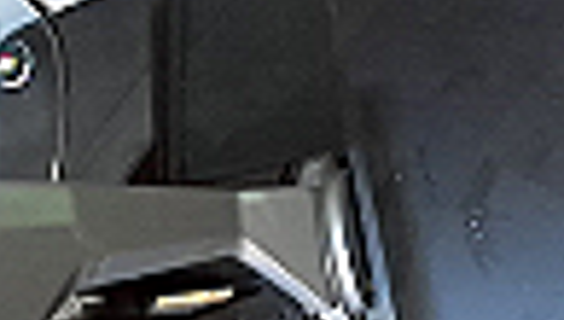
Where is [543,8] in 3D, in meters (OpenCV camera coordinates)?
(0.200, -0.116, 0.395)

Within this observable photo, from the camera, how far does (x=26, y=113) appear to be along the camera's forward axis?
0.560m

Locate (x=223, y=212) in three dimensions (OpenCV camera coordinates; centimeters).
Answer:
(-2.8, 2.5, 24.1)

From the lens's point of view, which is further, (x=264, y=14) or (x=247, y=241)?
(x=264, y=14)

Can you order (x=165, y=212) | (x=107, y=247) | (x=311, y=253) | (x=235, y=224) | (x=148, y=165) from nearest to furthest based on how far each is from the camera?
(x=107, y=247) < (x=165, y=212) < (x=235, y=224) < (x=311, y=253) < (x=148, y=165)

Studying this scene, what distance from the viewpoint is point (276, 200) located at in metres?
0.288

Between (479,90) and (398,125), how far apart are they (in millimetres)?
66

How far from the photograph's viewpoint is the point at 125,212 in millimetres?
173

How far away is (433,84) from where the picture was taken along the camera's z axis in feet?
1.355

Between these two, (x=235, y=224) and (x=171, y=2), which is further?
(x=171, y=2)

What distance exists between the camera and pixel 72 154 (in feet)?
1.727

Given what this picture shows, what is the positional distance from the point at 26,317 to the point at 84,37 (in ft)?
1.611

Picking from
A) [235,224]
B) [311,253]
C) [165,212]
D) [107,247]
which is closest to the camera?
[107,247]

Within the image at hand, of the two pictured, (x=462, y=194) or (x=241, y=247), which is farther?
(x=462, y=194)

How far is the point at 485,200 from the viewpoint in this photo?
1.260ft

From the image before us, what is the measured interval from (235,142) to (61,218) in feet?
1.157

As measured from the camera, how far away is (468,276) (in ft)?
1.241

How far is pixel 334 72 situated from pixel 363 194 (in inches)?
5.73

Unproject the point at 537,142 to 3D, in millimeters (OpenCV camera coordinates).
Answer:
(187, -13, 379)

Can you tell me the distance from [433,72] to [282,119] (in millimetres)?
143

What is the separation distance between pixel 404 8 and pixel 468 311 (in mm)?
247

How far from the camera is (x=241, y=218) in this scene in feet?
0.836

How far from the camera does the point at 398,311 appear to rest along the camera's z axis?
0.389 m
